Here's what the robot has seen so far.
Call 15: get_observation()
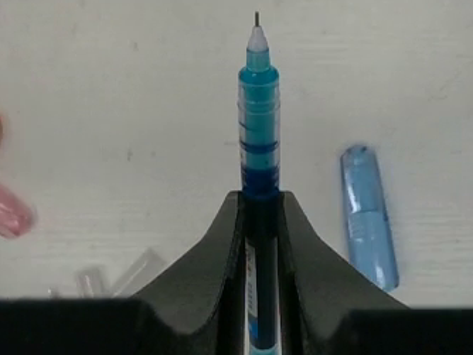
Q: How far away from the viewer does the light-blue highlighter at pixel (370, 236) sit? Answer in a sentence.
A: The light-blue highlighter at pixel (370, 236) is at a depth of 32 cm.
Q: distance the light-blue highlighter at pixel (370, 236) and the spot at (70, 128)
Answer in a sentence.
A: As the crow flies, the light-blue highlighter at pixel (370, 236) to the spot at (70, 128) is 19 cm.
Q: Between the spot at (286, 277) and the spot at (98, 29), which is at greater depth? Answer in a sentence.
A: When the spot at (286, 277) and the spot at (98, 29) are compared by camera distance, the farther is the spot at (98, 29).
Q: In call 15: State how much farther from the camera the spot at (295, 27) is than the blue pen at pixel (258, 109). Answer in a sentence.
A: The difference in camera distance, the spot at (295, 27) minus the blue pen at pixel (258, 109), is 20 cm.
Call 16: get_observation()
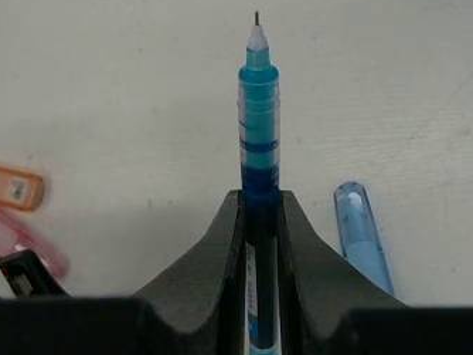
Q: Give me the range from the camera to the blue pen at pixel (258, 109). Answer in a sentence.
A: The blue pen at pixel (258, 109) is at a depth of 12 cm.
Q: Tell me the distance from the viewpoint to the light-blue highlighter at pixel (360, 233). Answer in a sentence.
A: From the lens, the light-blue highlighter at pixel (360, 233) is about 34 cm away.
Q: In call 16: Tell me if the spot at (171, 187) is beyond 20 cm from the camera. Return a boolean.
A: True
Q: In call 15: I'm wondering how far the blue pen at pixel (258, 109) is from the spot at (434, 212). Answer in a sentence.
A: A string stretched from the spot at (434, 212) to the blue pen at pixel (258, 109) would measure 23 cm.
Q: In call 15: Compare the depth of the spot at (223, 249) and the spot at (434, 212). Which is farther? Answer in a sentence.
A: As for the spot at (223, 249) and the spot at (434, 212), the farther away is the spot at (434, 212).
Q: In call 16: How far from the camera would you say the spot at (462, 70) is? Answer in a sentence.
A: The estimated depth of the spot at (462, 70) from the camera is 35 cm.
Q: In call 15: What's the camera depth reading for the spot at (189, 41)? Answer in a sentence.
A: The spot at (189, 41) is at a depth of 33 cm.
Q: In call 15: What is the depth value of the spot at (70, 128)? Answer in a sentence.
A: Seen from the camera, the spot at (70, 128) lies at a depth of 34 cm.
